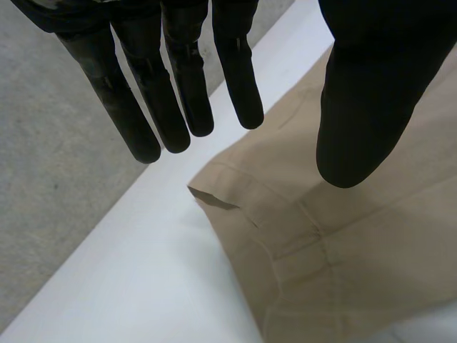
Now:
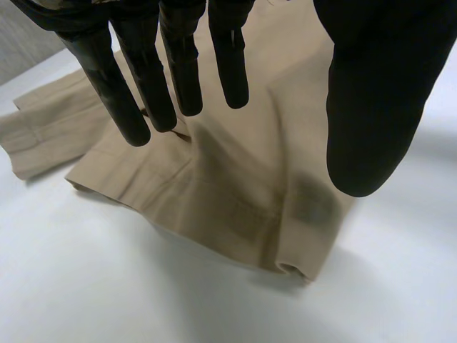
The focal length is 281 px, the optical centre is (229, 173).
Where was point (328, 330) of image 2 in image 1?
out of view
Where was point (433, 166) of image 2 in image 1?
out of view
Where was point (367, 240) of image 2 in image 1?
out of view
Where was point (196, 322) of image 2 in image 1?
out of view
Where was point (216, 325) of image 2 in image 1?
out of view
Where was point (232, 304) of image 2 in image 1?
out of view
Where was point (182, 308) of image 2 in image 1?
out of view
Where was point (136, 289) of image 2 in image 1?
out of view
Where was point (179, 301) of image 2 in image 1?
out of view
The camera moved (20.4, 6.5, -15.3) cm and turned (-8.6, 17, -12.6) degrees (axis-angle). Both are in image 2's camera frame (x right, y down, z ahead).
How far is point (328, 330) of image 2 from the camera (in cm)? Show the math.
Match in image 1: out of view, so can't triangulate
Estimated depth ≈ 15.7 cm
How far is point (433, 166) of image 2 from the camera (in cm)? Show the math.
Match in image 1: out of view, so can't triangulate
Estimated depth ≈ 21.2 cm
